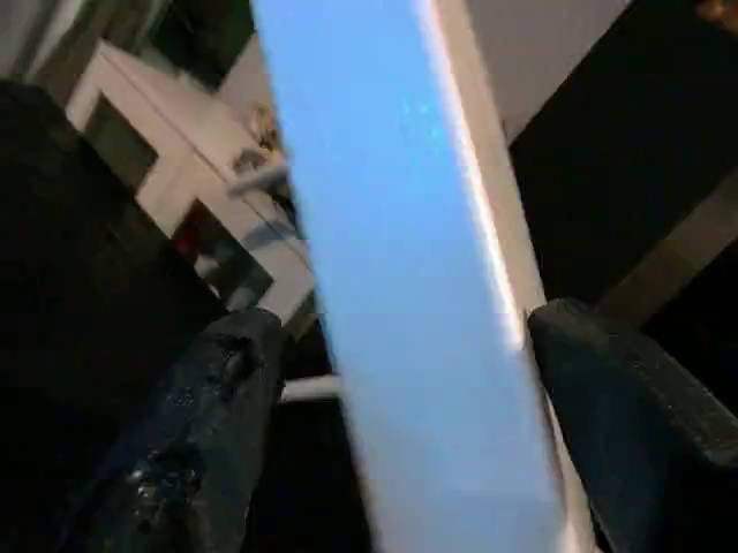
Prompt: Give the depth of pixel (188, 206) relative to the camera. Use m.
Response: 0.730 m

